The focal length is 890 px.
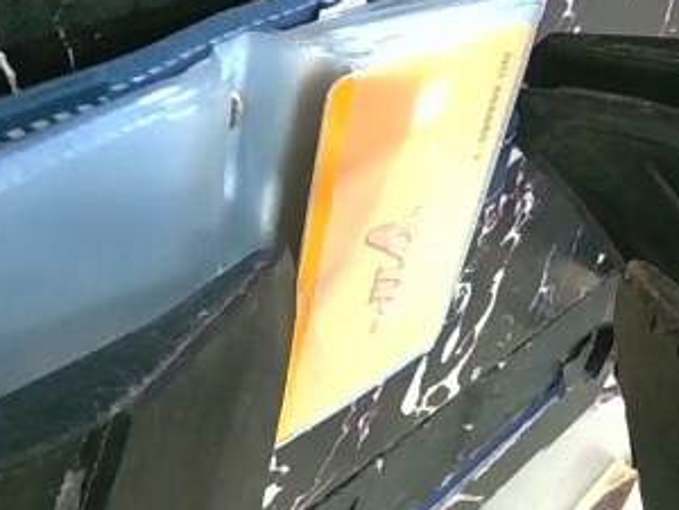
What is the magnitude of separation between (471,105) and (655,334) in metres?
0.07

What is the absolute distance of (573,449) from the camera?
0.58 m

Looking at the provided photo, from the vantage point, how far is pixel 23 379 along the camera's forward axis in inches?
4.74

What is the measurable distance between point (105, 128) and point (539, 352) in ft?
1.00

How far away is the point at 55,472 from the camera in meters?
0.07

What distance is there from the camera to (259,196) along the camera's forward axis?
0.14 m

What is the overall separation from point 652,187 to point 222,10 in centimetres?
10.3

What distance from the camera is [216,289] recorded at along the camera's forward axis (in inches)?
5.10

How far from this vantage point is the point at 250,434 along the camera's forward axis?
0.12 meters

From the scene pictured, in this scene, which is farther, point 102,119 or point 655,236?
point 655,236

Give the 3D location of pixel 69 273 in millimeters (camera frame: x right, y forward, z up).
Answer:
(-34, 119, -2)

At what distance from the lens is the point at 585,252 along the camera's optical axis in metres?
0.36

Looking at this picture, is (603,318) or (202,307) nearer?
(202,307)

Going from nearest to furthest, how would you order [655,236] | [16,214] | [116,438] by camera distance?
[116,438] → [16,214] → [655,236]

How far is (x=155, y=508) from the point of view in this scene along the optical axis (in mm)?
90

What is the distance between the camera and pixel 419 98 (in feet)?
0.49

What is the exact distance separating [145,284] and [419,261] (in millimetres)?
70

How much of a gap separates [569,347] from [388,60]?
1.032 ft

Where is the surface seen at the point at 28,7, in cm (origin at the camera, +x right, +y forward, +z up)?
(-3.7, 11.0, 3.0)

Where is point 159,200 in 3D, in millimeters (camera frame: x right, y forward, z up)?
(-24, 126, 8)

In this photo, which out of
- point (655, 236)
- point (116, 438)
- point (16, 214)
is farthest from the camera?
point (655, 236)
